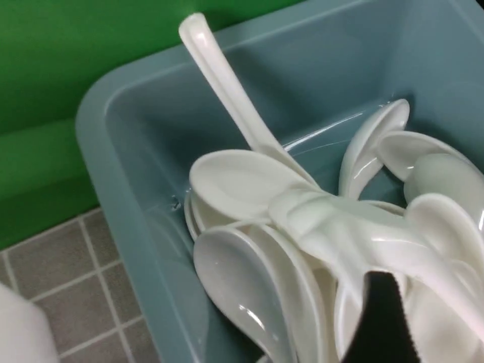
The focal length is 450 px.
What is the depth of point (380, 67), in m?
0.31
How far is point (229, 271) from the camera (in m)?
0.23
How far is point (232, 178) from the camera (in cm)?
24.2
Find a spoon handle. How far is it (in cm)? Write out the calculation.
Pixel: (195, 33)
Edge pixels: (185, 19), (281, 161)
Size in pixels = sqrt((281 - 185)^2 + (161 - 19)^2) = 171 px
True size ≈ 8.7 cm
Distance = focal length * true size / size in pixels = 450 * 8.7 / 171 = 22.9 cm
